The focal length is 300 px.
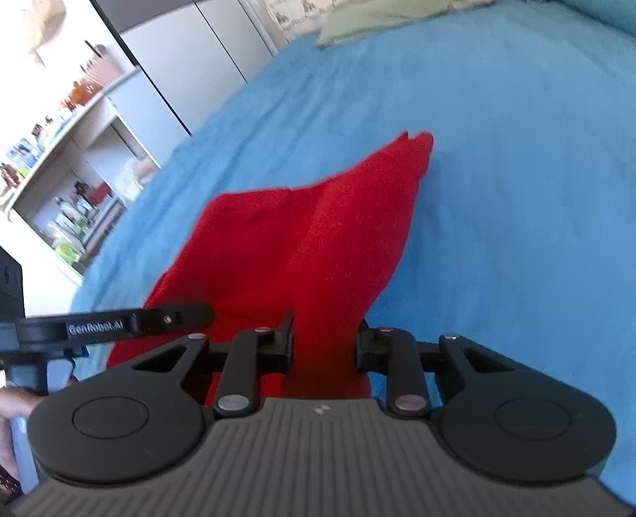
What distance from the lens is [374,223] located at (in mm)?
145

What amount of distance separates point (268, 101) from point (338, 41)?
432mm

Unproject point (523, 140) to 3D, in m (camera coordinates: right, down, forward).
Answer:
(0.200, -0.114, 0.228)

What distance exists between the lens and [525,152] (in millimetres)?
218

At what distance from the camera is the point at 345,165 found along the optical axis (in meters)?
0.332

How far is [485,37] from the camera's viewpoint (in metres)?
0.423

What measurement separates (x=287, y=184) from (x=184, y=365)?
1.037ft

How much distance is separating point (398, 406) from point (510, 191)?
219 mm

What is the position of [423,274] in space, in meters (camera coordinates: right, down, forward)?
(0.073, 0.011, 0.201)

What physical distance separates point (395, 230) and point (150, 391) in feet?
0.412

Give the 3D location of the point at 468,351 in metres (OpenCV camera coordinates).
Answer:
(0.045, 0.028, 0.079)

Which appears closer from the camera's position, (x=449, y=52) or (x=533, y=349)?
(x=533, y=349)

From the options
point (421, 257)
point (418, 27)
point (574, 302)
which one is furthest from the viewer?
point (418, 27)

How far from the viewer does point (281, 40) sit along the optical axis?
1.316m

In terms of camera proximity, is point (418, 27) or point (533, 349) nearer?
point (533, 349)

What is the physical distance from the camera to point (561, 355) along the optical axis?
123 mm

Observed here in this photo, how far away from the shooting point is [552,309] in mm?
140

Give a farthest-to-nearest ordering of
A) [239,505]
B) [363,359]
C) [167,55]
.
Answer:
1. [167,55]
2. [363,359]
3. [239,505]

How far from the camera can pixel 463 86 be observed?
0.334 m

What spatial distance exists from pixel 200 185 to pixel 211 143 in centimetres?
19.2

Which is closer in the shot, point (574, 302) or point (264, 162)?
point (574, 302)

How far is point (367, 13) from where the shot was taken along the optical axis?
2.550ft

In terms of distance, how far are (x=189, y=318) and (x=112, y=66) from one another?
1.147 m
